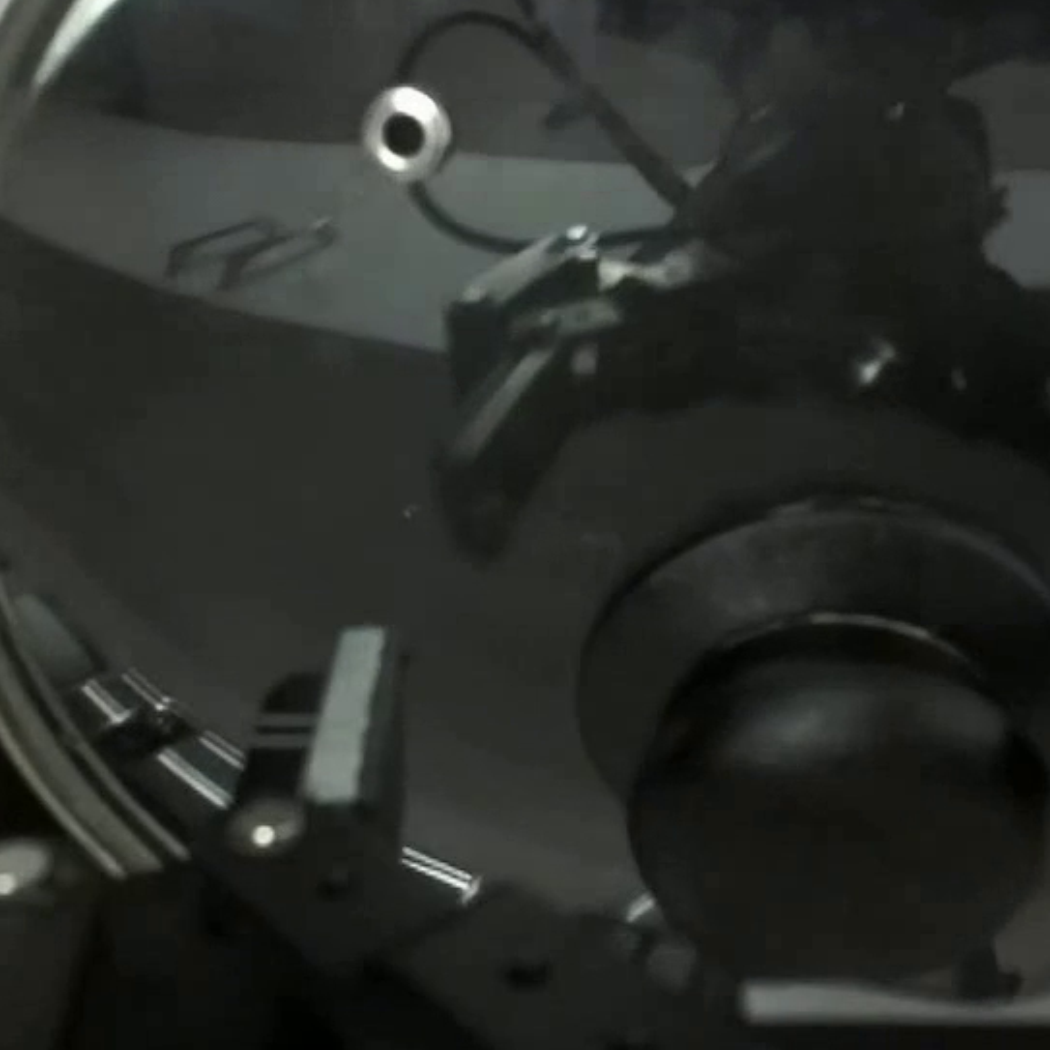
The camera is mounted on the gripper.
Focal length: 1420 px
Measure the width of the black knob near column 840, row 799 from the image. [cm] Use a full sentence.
The true width of the black knob near column 840, row 799 is 4.2 centimeters.
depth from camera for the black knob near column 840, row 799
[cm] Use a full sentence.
The distance from the camera to the black knob near column 840, row 799 is 14.3 centimeters.
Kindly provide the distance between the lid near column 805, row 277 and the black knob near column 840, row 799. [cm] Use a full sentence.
Taking depth into account, the lid near column 805, row 277 and the black knob near column 840, row 799 are 5.6 centimeters apart.
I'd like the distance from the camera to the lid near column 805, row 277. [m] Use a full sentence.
The lid near column 805, row 277 sits 0.154 meters from the camera.
